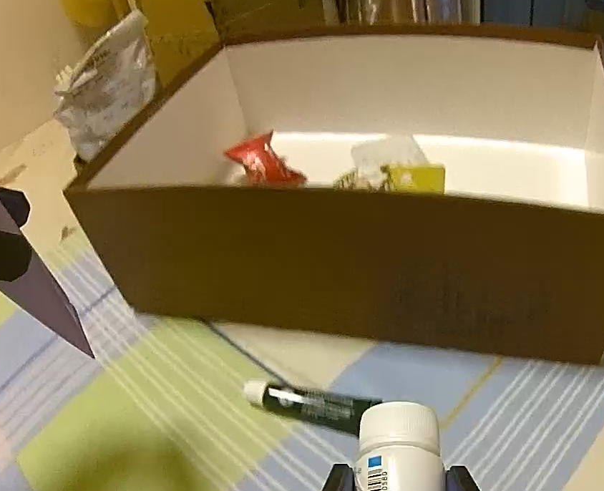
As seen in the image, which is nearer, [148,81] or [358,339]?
[358,339]

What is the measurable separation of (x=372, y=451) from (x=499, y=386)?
181 millimetres

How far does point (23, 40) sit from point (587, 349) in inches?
69.22

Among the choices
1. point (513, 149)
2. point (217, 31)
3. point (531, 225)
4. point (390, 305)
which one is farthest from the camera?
point (217, 31)

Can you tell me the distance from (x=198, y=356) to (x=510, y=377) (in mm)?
193

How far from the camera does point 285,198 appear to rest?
0.26 metres

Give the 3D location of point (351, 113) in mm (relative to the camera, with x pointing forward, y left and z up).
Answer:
(481, -43, 122)

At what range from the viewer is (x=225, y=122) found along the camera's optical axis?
0.48 m

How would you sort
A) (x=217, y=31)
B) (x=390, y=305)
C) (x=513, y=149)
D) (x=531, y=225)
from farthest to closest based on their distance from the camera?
(x=217, y=31) > (x=513, y=149) > (x=390, y=305) > (x=531, y=225)

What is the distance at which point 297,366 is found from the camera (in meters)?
0.31

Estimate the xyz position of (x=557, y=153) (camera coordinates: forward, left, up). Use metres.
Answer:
(0.427, -0.217, 0.088)

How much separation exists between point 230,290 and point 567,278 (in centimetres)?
19.0

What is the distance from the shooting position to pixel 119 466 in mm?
283

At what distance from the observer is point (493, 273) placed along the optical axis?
254 millimetres

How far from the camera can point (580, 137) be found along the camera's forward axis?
41.8 centimetres

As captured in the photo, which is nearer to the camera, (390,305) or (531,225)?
(531,225)

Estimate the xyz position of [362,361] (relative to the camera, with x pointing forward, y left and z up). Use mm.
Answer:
(306, -35, -68)

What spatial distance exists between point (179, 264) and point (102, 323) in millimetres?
111

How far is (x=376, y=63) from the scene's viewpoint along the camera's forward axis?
441 mm

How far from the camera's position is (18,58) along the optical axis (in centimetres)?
147.3

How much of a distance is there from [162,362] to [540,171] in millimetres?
328

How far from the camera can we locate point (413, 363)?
0.975 feet

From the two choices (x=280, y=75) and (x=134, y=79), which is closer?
(x=280, y=75)
